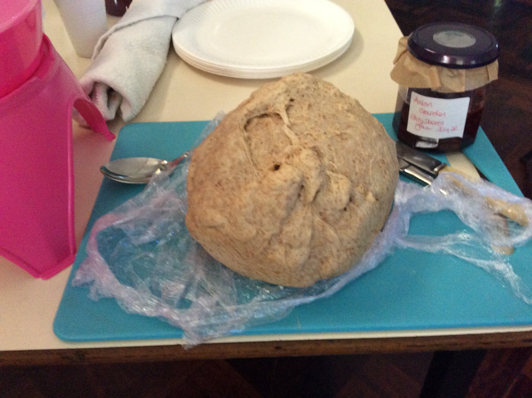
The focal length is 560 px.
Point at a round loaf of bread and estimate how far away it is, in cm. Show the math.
Position in the image: (292, 183)
Edge pixels: (209, 252), (372, 116)
Apparent size = √((372 − 209)² + (252 − 116)²) = 212 px
Actual size ≈ 14.0 cm
Distance = focal length × actual size / apparent size = 560 × 14.0 / 212 = 37.0 cm
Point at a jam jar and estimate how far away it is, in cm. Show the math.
Position in the image: (444, 85)
Edge pixels: (424, 148), (463, 24)
Apparent size = √((463 − 424)² + (148 − 24)²) = 130 px
Actual size ≈ 10.4 cm
Distance = focal length × actual size / apparent size = 560 × 10.4 / 130 = 44.8 cm
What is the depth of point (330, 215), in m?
0.367
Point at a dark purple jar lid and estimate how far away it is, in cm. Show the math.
Position in the image: (453, 45)
Edge pixels: (408, 41), (498, 49)
Apparent size = √((498 − 408)² + (49 − 41)²) = 90 px
Actual size ≈ 7.0 cm
Distance = focal length × actual size / apparent size = 560 × 7.0 / 90 = 43.6 cm
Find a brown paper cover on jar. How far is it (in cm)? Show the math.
Position in the image: (438, 74)
Edge pixels: (393, 68), (495, 79)
Apparent size = √((495 − 393)² + (79 − 68)²) = 103 px
Actual size ≈ 8.0 cm
Distance = focal length × actual size / apparent size = 560 × 8.0 / 103 = 43.5 cm
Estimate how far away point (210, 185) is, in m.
0.370
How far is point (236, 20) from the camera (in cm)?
63.8
